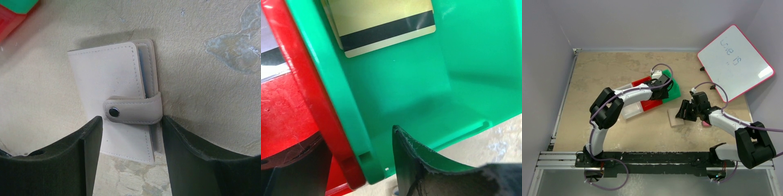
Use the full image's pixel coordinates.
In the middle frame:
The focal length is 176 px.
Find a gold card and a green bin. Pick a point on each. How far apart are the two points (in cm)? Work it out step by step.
Gold card: pixel (384, 24), depth ≈ 15.6 cm
Green bin: pixel (425, 81), depth ≈ 18.3 cm
Difference in the image plane ≈ 6.6 cm
Depth difference = 18.3 − 15.6 = 2.7 cm
Distance = √(difference in the image plane² + depth difference²) = √(6.6² + 2.7²) = 7.1 cm
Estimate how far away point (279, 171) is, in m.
0.057
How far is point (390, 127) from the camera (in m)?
0.182
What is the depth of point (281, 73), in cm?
15.1
